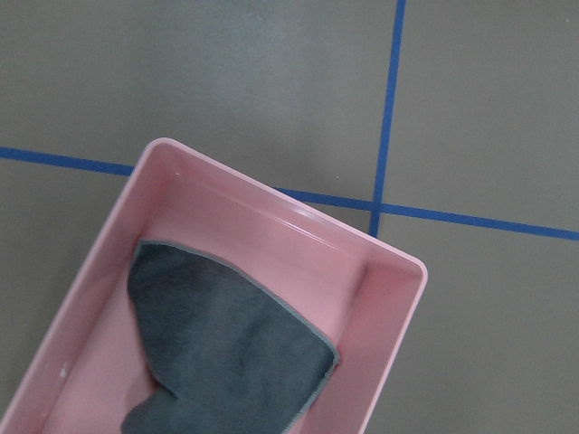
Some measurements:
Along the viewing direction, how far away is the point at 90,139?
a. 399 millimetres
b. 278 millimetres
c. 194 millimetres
a

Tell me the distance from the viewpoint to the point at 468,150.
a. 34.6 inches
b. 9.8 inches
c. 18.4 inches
c

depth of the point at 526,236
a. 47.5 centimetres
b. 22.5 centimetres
a

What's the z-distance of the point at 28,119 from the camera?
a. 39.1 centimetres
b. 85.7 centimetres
a

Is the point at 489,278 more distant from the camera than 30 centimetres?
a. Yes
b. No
a

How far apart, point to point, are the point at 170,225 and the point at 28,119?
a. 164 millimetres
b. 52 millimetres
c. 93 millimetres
a

